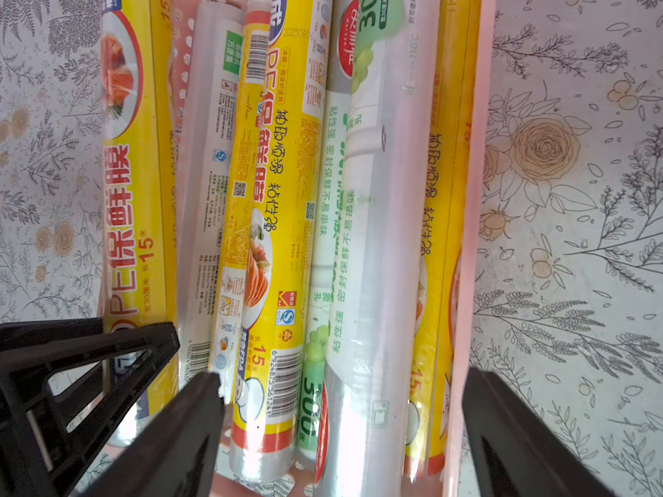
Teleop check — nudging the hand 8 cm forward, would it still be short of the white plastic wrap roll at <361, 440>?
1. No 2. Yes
1

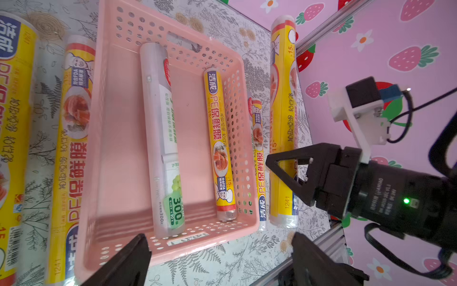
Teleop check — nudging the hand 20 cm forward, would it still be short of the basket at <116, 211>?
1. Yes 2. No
2

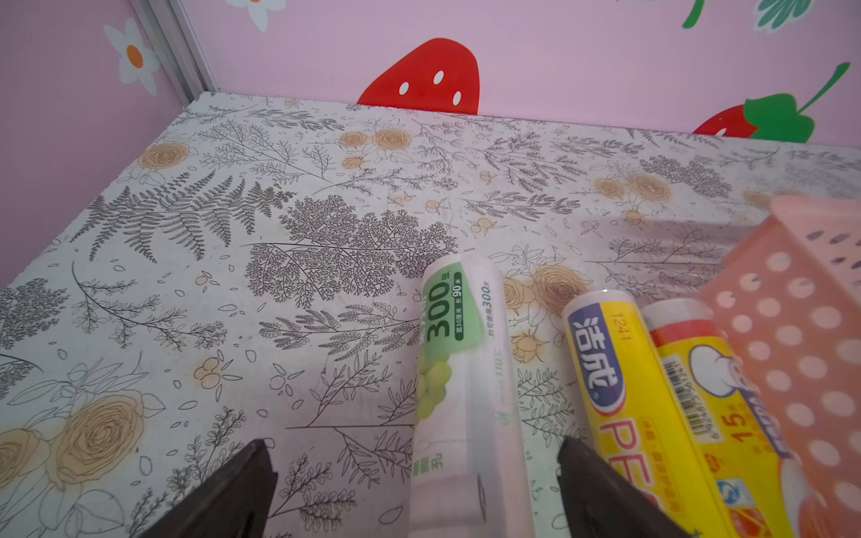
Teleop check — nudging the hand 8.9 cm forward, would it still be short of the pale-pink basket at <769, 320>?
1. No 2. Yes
1

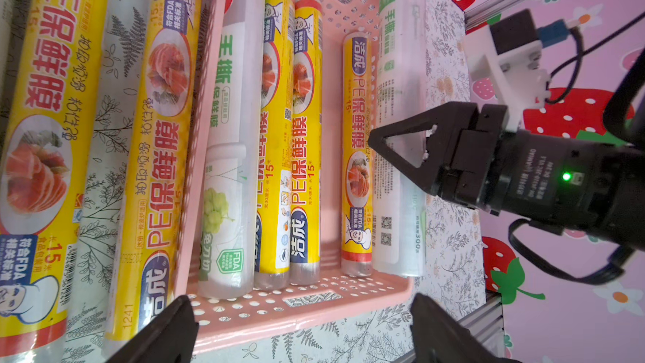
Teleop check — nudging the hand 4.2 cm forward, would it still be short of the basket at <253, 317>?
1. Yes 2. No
1

